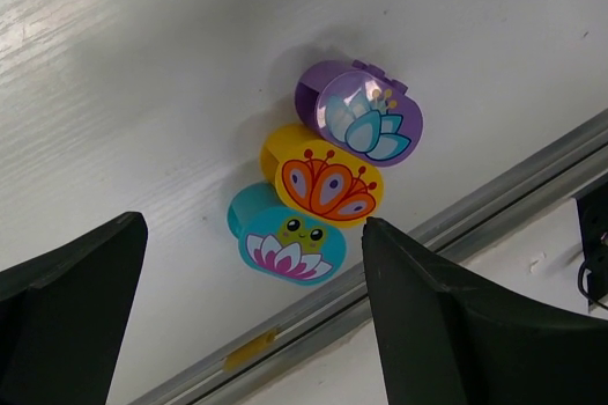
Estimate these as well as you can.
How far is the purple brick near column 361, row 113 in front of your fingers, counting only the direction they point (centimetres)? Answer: around 8.1 cm
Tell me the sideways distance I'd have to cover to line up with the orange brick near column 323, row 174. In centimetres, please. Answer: right by 3.3 cm
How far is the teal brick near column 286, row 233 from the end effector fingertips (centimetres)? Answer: around 8.7 cm
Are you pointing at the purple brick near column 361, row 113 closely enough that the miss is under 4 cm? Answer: no
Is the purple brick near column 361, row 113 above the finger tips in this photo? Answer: yes
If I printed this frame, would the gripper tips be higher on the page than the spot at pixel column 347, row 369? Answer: yes
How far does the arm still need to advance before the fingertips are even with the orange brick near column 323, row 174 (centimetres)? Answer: around 6.3 cm
